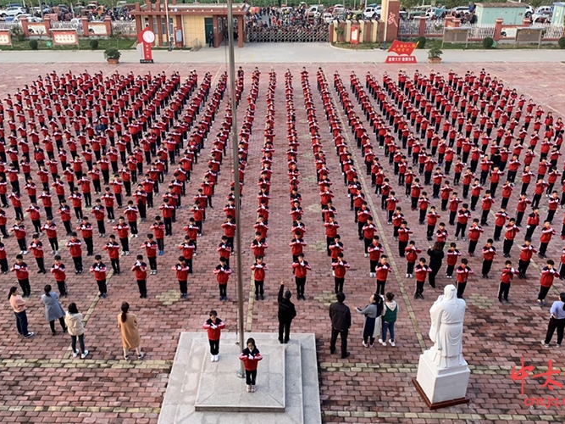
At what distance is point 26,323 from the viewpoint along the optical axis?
1006 cm

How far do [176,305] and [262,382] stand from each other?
3.20 m

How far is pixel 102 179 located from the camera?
57.6 feet

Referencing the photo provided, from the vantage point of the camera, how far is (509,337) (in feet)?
33.7

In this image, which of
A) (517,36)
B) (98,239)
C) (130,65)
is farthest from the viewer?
(517,36)

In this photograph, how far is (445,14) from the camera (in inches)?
2051

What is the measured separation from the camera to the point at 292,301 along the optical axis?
37.3 ft

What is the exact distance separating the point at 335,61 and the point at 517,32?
16.5m

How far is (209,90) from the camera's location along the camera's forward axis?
28.4 meters

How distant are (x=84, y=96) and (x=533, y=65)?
93.6 feet

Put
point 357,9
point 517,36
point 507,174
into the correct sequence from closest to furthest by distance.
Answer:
point 507,174
point 517,36
point 357,9

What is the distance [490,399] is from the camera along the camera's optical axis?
28.8 ft

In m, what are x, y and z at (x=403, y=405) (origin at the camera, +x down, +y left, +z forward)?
(3.19, -1.99, 8.66)

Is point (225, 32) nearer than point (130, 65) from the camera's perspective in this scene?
No

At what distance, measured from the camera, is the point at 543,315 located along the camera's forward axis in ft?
35.7

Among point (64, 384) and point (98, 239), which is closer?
point (64, 384)

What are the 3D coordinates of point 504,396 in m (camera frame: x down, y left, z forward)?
(3.10, -3.73, 8.86)

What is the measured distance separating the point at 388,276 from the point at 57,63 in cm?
3233

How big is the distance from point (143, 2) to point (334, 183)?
5618 centimetres

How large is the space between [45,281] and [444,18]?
44.4m

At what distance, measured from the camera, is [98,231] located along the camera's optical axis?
553 inches

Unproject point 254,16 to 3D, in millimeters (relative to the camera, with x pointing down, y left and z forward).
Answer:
(-20317, 2914, 54497)

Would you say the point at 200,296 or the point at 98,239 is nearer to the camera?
the point at 200,296
